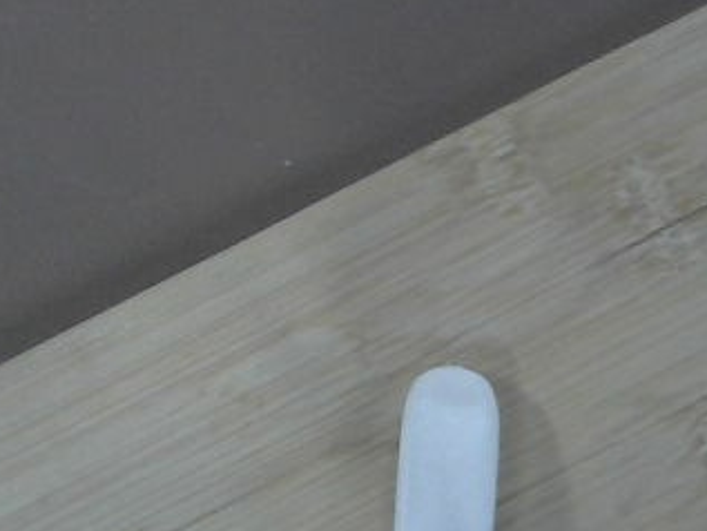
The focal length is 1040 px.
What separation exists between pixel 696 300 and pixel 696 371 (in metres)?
0.013

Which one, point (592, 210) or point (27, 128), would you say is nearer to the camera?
point (592, 210)

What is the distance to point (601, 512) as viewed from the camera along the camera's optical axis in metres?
0.190

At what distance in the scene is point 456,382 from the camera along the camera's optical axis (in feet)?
0.607

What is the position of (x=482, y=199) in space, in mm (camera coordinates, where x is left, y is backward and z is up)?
(-24, -192, 12)

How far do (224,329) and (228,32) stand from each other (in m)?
0.061

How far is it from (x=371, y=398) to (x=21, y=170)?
8.5 centimetres

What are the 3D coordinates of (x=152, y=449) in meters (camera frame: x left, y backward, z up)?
(0.036, -0.196, -0.033)

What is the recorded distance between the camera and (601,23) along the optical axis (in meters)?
0.203

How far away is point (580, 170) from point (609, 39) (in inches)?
1.26

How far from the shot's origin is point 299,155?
20.8cm

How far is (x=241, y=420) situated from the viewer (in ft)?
0.638

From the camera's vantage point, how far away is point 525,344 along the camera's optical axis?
0.626 feet

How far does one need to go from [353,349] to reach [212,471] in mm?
34

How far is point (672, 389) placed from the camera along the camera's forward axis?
189 mm

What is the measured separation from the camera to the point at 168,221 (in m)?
0.210

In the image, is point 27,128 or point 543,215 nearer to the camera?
point 543,215

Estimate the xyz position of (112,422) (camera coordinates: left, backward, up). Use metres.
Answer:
(0.044, -0.196, -0.029)

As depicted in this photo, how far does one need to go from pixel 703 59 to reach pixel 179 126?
4.07 inches

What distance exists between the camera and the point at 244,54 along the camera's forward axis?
20.9 centimetres
